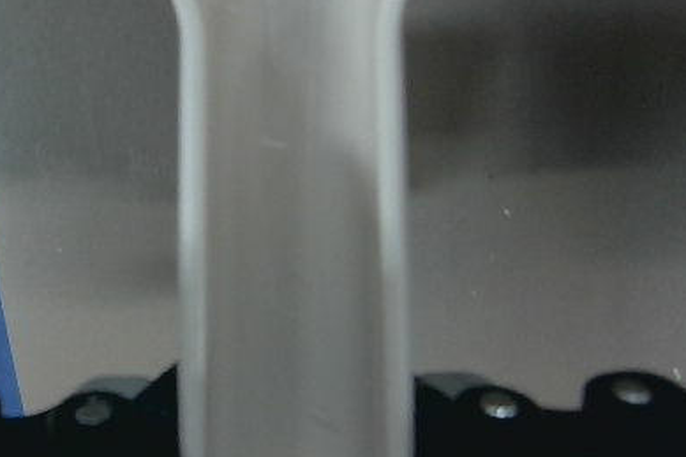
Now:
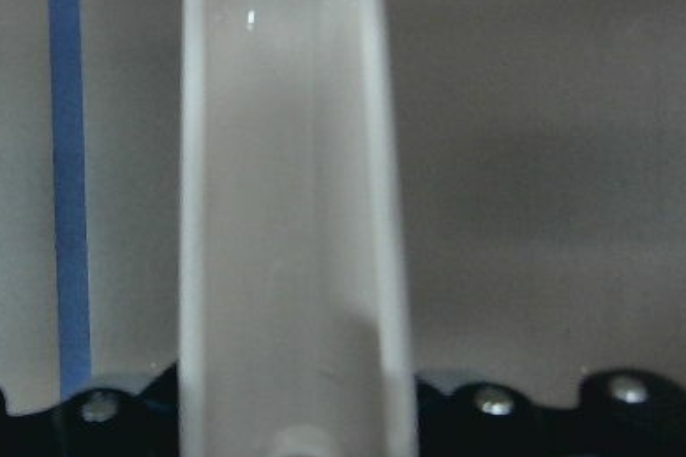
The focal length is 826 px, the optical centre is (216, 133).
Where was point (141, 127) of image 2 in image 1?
out of view
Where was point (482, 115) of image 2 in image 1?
out of view
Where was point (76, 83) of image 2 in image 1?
out of view
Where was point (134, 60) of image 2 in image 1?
out of view
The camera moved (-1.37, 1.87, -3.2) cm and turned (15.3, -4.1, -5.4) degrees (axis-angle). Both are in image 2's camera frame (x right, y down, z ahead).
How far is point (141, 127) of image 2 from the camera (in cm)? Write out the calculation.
Same point in image 1: out of view, so can't triangulate
Depth ≈ 23.6 cm
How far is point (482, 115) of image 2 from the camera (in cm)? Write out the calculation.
Same point in image 1: out of view, so can't triangulate
Depth ≈ 21.8 cm
